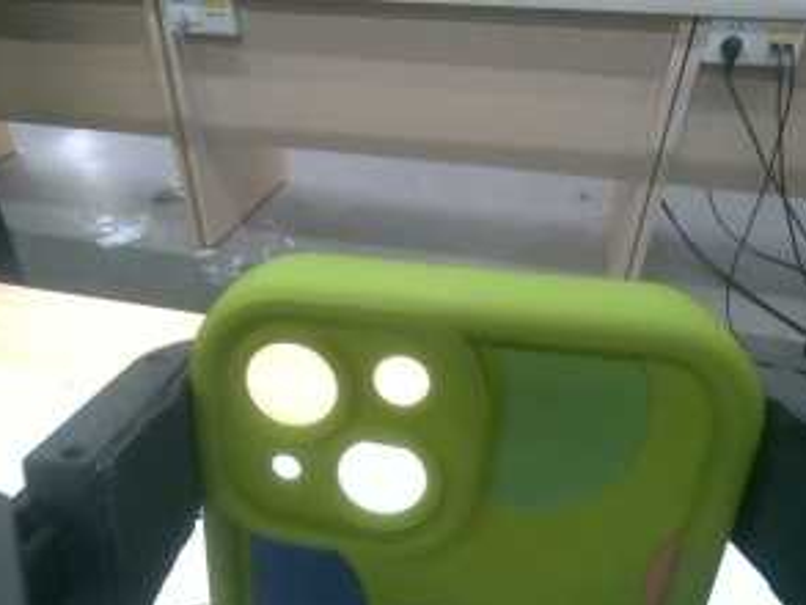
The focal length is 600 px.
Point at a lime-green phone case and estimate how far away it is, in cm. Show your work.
Position in the image: (480, 427)
Edge pixels: (199, 457), (752, 457)
Span in the image = 752 - 199 = 553 px
Actual span ≈ 8.0 cm
Depth = focal length × actual span / span in the image = 600 × 8.0 / 553 = 8.7 cm
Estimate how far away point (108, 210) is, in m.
1.950
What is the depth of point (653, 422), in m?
0.082
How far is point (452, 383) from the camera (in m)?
0.083
